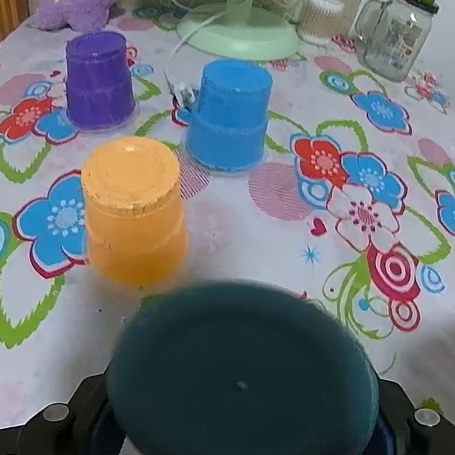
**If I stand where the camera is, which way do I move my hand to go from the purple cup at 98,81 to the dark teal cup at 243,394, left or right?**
right

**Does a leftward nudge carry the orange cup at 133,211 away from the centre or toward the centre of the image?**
away from the centre

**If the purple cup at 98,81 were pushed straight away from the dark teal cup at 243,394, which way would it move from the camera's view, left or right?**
left

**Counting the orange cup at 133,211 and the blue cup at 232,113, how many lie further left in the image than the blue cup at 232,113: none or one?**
one

